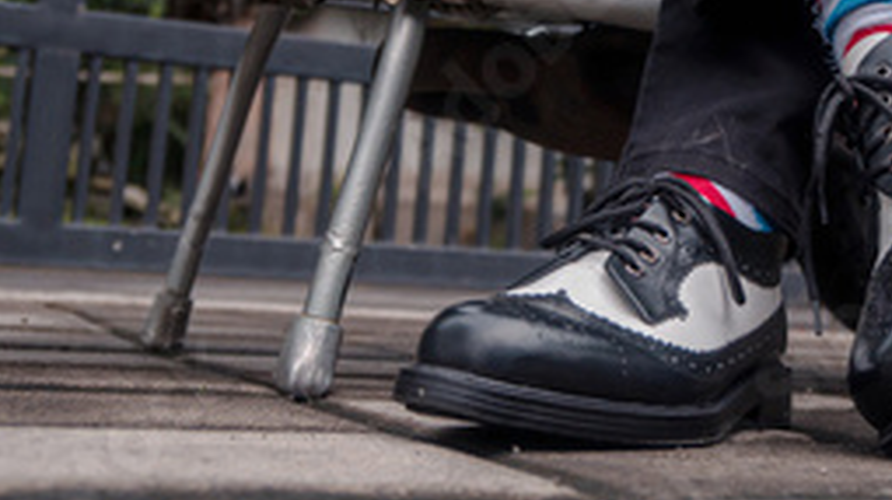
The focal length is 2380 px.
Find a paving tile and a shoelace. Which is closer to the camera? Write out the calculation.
Paving tile: pixel (190, 466), depth ~ 100.5 cm
Shoelace: pixel (648, 232), depth ~ 122.2 cm
Comparison: 100.5 < 122.2
Closer: paving tile
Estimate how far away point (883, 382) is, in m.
1.169
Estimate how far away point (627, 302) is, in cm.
119.3
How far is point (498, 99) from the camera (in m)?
1.718
